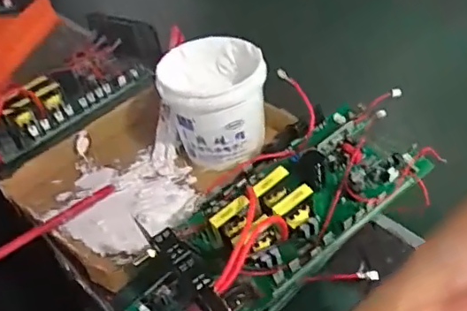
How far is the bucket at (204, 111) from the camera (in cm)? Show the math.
Edges: (211, 35), (210, 169)
Actual size ≈ 16.5 cm
Apparent size = √((211 − 210)² + (169 − 35)²) = 134 px
Focal length ≈ 520 px
Depth = focal length × actual size ÷ apparent size = 520 × 16.5 ÷ 134 = 64.0 cm
